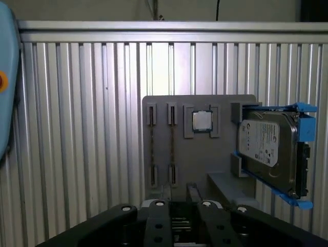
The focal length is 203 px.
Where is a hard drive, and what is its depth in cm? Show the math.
Pixel: (268, 149)
Edges: (271, 186), (275, 110)
Size in the image = √((275 − 271)² + (186 − 110)²) = 76 px
Physical size ≈ 10.0 cm
Depth = focal length × physical size / size in the image = 203 × 10.0 / 76 = 26.7 cm
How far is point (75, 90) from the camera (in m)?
0.359
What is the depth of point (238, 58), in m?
0.366
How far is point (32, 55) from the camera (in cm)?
35.0
